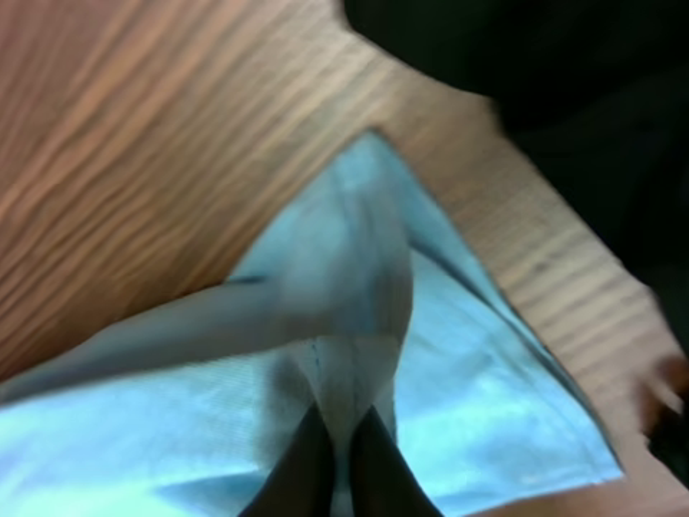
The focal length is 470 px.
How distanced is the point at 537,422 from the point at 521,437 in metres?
0.01

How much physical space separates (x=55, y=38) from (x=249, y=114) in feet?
0.26

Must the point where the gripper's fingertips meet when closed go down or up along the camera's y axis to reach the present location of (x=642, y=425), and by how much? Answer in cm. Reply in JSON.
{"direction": "down", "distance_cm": 4.0}

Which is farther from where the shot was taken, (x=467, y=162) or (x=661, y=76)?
(x=467, y=162)

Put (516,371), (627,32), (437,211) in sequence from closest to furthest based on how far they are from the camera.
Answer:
(627,32), (437,211), (516,371)

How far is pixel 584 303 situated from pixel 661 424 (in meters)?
0.07

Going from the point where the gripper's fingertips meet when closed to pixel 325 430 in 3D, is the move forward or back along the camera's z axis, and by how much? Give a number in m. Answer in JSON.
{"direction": "back", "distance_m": 0.017}

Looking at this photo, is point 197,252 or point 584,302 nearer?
point 584,302

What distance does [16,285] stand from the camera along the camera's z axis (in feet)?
0.77

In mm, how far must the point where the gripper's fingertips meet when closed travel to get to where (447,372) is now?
116

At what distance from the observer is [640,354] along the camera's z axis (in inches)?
7.49

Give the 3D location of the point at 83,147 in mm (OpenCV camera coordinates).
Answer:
(-108, -46, 191)

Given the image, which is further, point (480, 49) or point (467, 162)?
point (467, 162)

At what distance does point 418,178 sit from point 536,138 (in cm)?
4.3

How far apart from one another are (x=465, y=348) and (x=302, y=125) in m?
0.11

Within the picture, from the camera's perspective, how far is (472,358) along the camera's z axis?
19.7cm

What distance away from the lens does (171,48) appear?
16.7 cm

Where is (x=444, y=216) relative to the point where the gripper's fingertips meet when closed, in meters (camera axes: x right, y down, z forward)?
(0.039, -0.051, 0.082)

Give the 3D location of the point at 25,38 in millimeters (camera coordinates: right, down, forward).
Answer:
(-122, -84, 174)

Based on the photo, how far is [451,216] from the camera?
0.18m

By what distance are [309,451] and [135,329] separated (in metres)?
0.18

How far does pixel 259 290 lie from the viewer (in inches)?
7.83

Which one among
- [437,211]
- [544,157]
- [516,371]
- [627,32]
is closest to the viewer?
[627,32]

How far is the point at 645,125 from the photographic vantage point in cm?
13.8

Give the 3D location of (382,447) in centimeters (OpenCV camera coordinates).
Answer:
(0.6, 2.9, 7.1)

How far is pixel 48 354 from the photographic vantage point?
252 millimetres

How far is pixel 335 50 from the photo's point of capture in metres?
0.16
